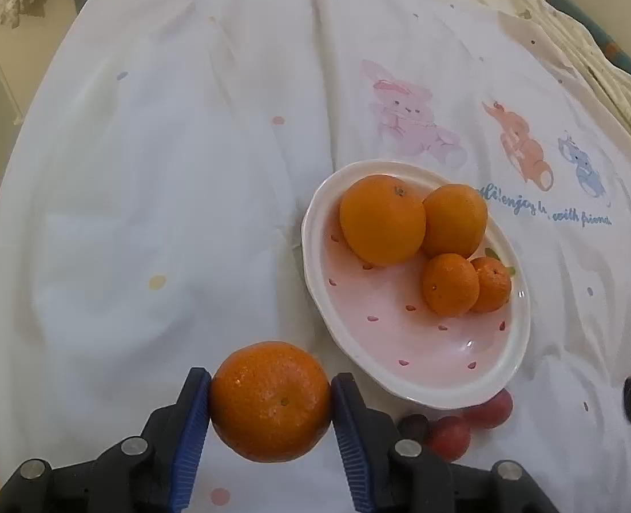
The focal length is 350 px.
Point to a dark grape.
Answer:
[413, 426]

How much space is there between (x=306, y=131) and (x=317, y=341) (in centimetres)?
17.5

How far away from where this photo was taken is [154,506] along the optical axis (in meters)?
0.05

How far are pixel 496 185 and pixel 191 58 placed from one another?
325 mm

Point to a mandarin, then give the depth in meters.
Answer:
[270,402], 0.098 meters

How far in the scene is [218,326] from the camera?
0.19 meters

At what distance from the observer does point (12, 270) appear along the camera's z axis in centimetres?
17.5

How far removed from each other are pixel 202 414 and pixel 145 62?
0.946 ft

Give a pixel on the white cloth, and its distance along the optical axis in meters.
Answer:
(182, 181), 0.222 meters

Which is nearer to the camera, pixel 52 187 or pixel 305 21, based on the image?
pixel 52 187

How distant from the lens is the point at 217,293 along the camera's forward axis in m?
0.20

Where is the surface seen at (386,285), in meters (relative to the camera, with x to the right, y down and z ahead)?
(0.052, 0.021, 0.253)

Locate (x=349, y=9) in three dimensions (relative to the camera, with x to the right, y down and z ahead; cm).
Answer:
(6.1, -35.8, 42.0)

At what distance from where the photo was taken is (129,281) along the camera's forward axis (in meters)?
0.18

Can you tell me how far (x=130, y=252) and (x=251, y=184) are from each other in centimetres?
9.7

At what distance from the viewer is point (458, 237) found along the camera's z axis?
24.3 centimetres

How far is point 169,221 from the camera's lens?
20.6 centimetres

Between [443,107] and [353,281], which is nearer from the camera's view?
[353,281]

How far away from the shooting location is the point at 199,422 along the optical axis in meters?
0.09

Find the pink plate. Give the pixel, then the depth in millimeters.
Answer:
(467,367), 229 millimeters

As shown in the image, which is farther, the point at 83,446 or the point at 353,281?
the point at 353,281
